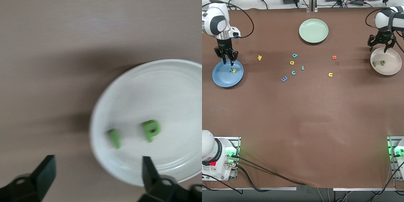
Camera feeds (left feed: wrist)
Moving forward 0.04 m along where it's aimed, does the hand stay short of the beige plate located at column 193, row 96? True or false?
True
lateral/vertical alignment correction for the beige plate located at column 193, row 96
Right 0.128 m, up 0.059 m
